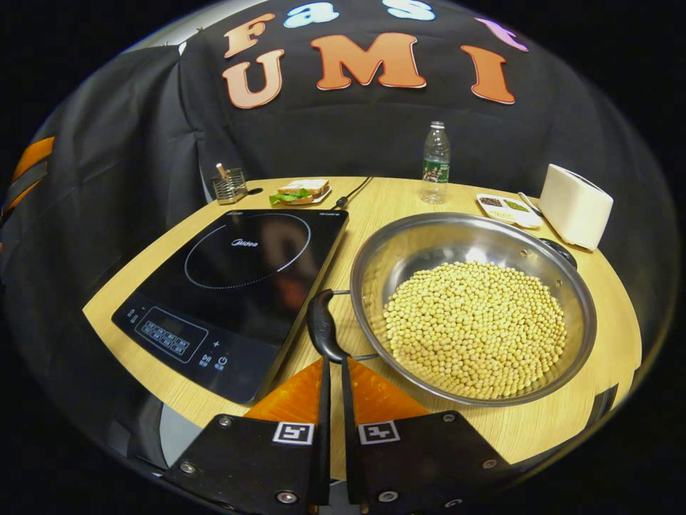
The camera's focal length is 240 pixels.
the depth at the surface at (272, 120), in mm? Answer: 659 mm
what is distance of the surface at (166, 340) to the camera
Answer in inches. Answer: 6.5 in
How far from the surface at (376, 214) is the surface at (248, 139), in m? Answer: 0.659 m
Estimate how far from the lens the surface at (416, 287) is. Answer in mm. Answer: 260 mm
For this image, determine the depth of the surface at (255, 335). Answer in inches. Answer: 7.1 in
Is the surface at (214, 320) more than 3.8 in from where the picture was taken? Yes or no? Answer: yes
